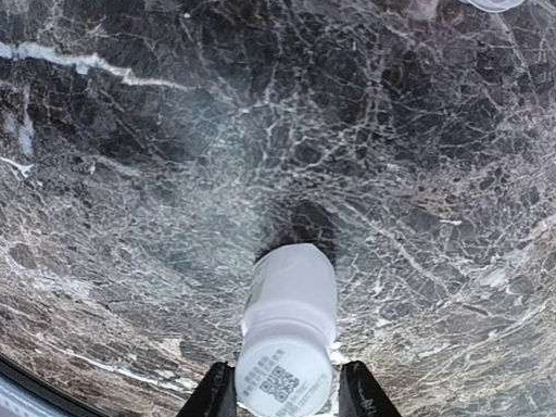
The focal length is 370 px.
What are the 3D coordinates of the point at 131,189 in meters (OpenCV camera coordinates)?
(-0.051, -0.006, 0.125)

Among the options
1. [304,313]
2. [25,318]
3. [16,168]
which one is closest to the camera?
[304,313]

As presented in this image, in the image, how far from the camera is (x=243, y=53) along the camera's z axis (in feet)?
0.322

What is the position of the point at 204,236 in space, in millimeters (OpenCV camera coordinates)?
(-26, 10, 132)

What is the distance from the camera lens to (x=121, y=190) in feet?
0.411

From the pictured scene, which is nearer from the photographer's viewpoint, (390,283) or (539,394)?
(390,283)

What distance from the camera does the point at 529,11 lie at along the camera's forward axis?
0.269 feet

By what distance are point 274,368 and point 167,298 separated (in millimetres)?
79

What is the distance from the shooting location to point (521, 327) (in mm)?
152

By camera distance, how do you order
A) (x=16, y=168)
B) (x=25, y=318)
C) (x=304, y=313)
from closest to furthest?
(x=304, y=313)
(x=16, y=168)
(x=25, y=318)

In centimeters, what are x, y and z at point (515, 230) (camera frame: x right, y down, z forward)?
(9.0, 0.9, 12.2)

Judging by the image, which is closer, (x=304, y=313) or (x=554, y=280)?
(x=304, y=313)

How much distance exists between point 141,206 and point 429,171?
100 mm

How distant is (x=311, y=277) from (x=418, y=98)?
0.212 feet

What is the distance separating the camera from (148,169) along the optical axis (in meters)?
0.120

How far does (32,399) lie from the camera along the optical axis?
9.49 inches

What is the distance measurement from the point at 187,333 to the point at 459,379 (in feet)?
0.482

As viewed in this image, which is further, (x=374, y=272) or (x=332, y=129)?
(x=374, y=272)

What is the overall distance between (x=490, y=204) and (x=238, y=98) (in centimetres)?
9.3

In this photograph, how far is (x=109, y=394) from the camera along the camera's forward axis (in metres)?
0.210

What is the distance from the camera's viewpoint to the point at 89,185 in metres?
0.125

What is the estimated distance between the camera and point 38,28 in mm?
95
